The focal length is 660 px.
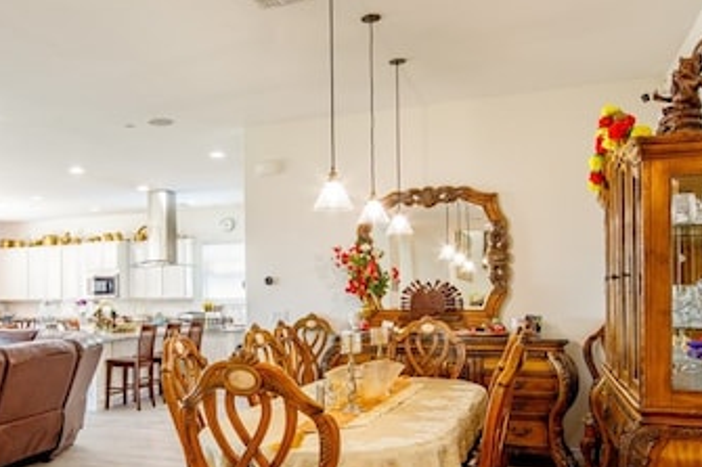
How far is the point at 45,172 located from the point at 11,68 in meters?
3.53

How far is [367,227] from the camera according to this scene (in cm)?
571

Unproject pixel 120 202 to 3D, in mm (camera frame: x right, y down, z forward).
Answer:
(-3582, -486, 9884)

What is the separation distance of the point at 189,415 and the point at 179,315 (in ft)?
28.6

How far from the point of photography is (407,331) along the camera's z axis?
13.9 feet

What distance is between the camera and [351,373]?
10.2 feet

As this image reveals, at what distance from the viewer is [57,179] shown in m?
7.83

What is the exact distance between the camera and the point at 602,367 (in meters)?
4.53

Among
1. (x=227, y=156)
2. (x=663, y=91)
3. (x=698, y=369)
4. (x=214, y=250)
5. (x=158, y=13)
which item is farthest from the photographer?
(x=214, y=250)

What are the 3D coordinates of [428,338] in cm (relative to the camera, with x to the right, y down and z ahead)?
(54, 78, 493)

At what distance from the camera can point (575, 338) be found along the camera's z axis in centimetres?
526

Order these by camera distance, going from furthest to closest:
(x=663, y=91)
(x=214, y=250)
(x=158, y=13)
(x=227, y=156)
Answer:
(x=214, y=250)
(x=227, y=156)
(x=663, y=91)
(x=158, y=13)

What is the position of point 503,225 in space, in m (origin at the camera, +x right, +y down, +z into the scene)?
(1.15, -0.04, 5.42)

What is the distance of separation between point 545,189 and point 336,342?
6.49ft

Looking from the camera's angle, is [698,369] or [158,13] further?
[158,13]

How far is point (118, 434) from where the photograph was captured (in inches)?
223

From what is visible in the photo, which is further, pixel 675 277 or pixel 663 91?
pixel 663 91

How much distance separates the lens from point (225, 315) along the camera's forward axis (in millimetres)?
10015

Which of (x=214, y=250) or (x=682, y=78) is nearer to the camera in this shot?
(x=682, y=78)

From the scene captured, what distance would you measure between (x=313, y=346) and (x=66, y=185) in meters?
5.06

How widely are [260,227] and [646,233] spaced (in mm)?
3644

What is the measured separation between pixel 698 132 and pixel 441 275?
281 cm

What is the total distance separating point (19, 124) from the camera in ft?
18.0
